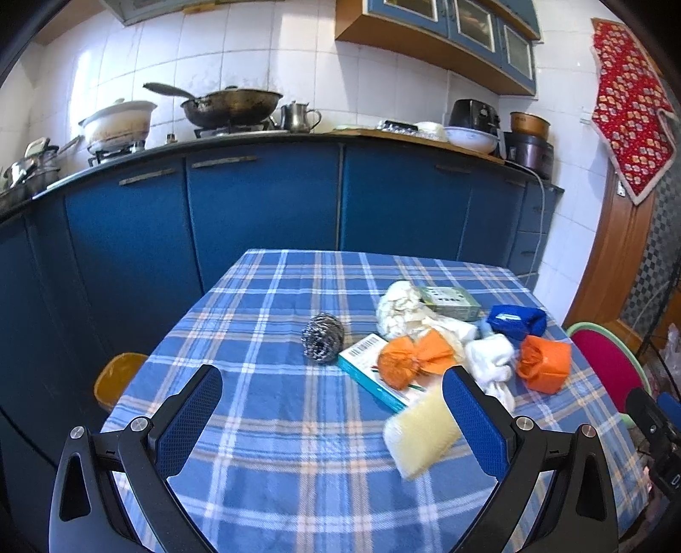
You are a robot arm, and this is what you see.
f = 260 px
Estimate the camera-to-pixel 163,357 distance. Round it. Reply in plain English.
The z-distance from the camera to pixel 163,357 is 25 centimeters.

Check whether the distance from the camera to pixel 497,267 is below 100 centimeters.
Yes

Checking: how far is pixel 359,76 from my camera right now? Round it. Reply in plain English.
In this image, the depth of pixel 359,76 is roughly 89 centimeters.

